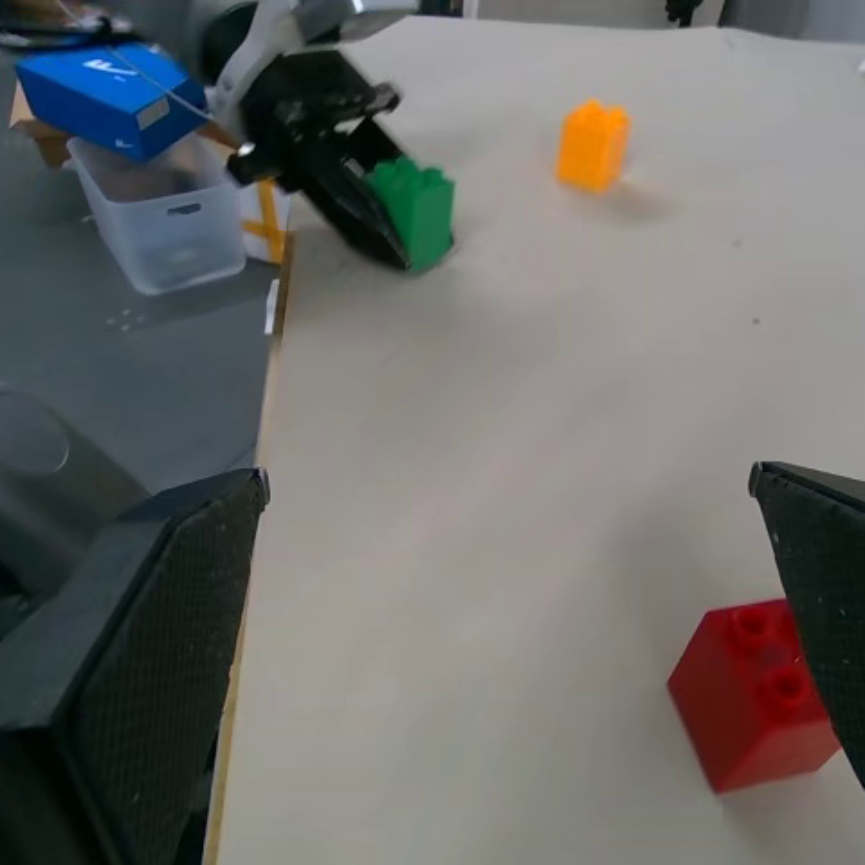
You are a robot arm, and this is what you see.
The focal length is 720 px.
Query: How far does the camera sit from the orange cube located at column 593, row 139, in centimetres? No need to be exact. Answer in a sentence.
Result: In this image, the depth of the orange cube located at column 593, row 139 is roughly 41 cm.
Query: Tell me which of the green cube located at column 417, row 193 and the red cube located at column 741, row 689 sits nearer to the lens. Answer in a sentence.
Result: Out of the green cube located at column 417, row 193 and the red cube located at column 741, row 689, closest to the camera is the red cube.
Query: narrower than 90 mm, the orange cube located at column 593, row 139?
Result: Yes
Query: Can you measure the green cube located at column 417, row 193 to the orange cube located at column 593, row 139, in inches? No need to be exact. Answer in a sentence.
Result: As the crow flies, the green cube located at column 417, row 193 to the orange cube located at column 593, row 139 is 6 in.
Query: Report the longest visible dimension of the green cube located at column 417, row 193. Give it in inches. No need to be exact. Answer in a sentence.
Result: Judging from the image, the green cube located at column 417, row 193 is about 2 in long.
